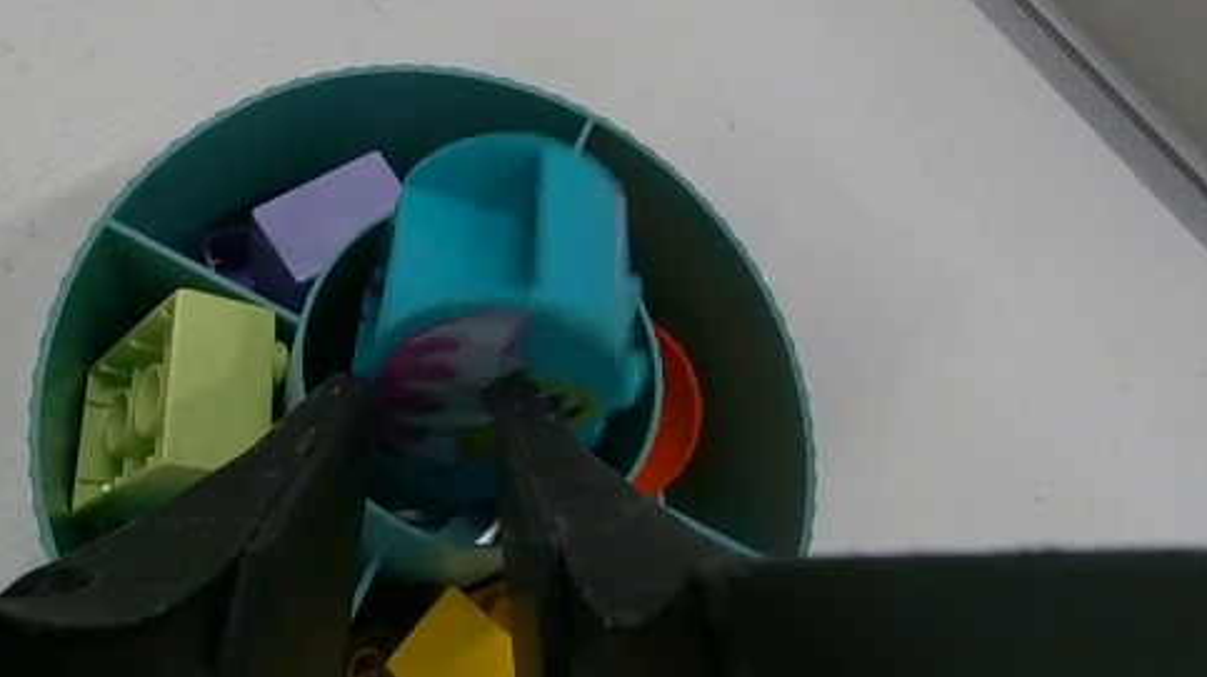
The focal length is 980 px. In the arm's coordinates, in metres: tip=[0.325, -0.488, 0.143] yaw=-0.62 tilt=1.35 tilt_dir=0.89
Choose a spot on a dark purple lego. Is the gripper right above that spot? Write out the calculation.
Dark purple lego: pixel (308, 226)
Spot straight below the gripper: (423, 397)
Error right in the picture ~ -0.017 m
Error up in the picture ~ 0.050 m
Picture right, in the arm's axes = (cos(yaw), sin(yaw)) = (cos(-0.62), sin(-0.62)) = (0.814, -0.581)
Picture up, in the arm's axes = (-sin(yaw), cos(yaw)) = (0.581, 0.814)
Move = error right * picture right + error up * picture up = -0.017 * (0.814, -0.581) + 0.050 * (0.581, 0.814) = (0.015, 0.051) m
New position = tip + move = (0.325, -0.488) + (0.015, 0.051) = (0.340, -0.437) m
Length of the move = sqrt(0.015**2 + 0.051**2) = 0.053 m
Lined up (within 0.02 m)? 0.053 >= 0.02, so no
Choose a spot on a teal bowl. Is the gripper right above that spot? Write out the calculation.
Teal bowl: pixel (745, 490)
Spot straight below the gripper: (423, 397)
Error right in the picture ~ 0.081 m
Error up in the picture ~ 0.002 m
Picture right, in the arm's axes = (cos(yaw), sin(yaw)) = (cos(-0.62), sin(-0.62)) = (0.814, -0.581)
Picture up, in the arm's axes = (-sin(yaw), cos(yaw)) = (0.581, 0.814)
Move = error right * picture right + error up * picture up = 0.081 * (0.814, -0.581) + 0.002 * (0.581, 0.814) = (0.067, -0.045) m
New position = tip + move = (0.325, -0.488) + (0.067, -0.045) = (0.392, -0.533) m
Length of the move = sqrt(0.067**2 + (-0.045)**2) = 0.081 m
Lined up (within 0.02 m)? 0.081 >= 0.02, so no
